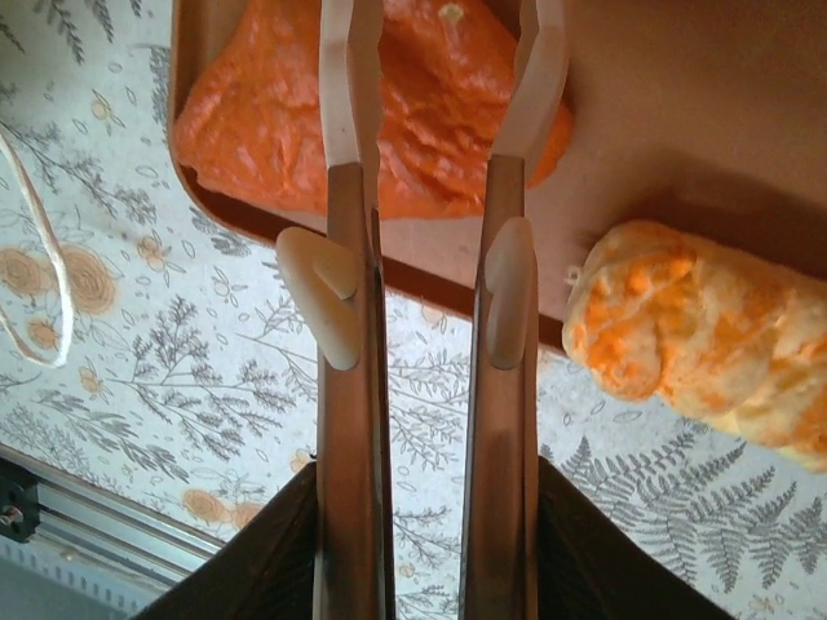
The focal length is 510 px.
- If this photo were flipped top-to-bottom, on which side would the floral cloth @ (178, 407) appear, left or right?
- left
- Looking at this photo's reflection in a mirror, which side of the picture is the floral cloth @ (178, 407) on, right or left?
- right
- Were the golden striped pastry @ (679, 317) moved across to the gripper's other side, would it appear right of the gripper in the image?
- no
